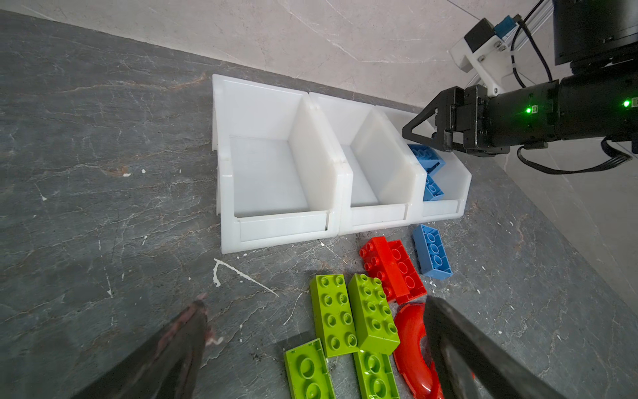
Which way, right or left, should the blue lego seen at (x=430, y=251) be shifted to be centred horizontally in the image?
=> Left
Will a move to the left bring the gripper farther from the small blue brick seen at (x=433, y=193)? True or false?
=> True
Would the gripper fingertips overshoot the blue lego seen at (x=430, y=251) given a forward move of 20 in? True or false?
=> True
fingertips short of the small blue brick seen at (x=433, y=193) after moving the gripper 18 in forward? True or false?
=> False
